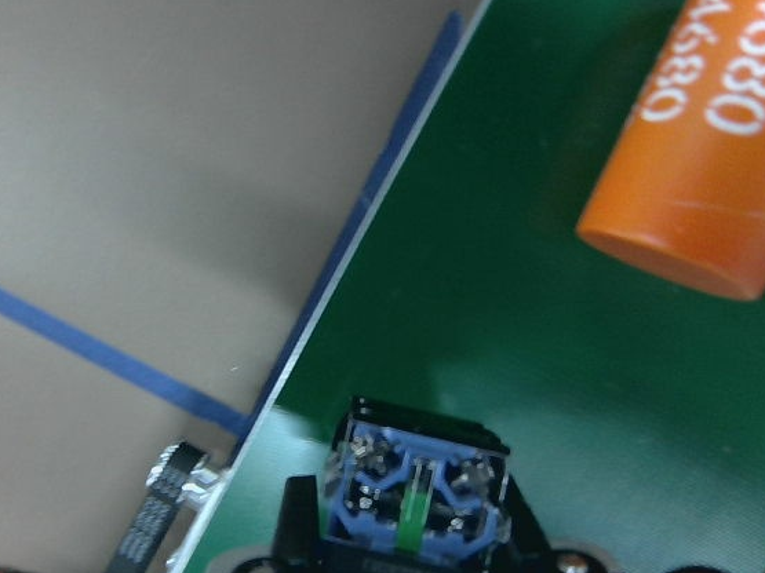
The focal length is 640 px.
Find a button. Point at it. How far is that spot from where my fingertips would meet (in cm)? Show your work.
Where the fingertips would meet: at (396, 512), depth ≈ 16.0 cm
Button: at (415, 495), depth ≈ 13.7 cm
Forward = object depth - fingertip depth = 13.7 - 16.0 = -2.3 cm
Right of the fingertips ≈ 0.2 cm
Down from the fingertips ≈ -1.2 cm
Distance = √(forward² + right² + down²) = √((-2.3)² + 0.2² + (-1.2)²) = 2.6 cm
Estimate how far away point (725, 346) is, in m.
0.180
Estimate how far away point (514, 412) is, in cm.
18.6
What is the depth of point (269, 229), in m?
0.262
